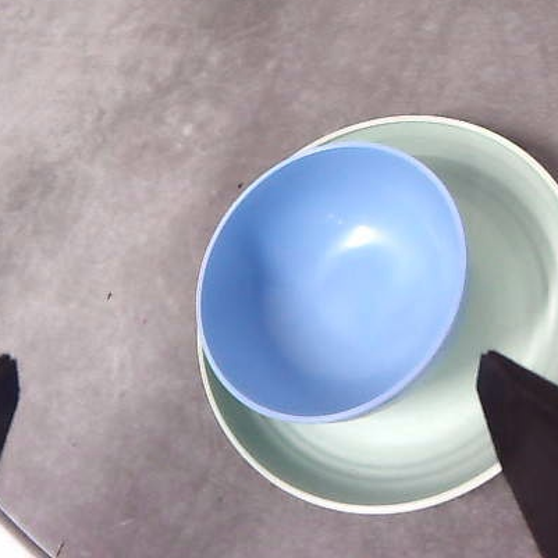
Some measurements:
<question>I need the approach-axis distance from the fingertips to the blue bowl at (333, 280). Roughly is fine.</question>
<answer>About 21cm along the axis.</answer>
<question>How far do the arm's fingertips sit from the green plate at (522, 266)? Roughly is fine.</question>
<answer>Around 22cm, I'd say.</answer>
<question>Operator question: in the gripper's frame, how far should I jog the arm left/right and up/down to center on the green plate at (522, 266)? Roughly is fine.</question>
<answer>Move the gripper 13cm right and 6cm down.</answer>
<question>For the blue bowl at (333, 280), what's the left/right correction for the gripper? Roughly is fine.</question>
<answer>That's 5cm right.</answer>
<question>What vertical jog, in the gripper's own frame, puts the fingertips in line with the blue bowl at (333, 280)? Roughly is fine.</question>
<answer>It's 8cm down.</answer>
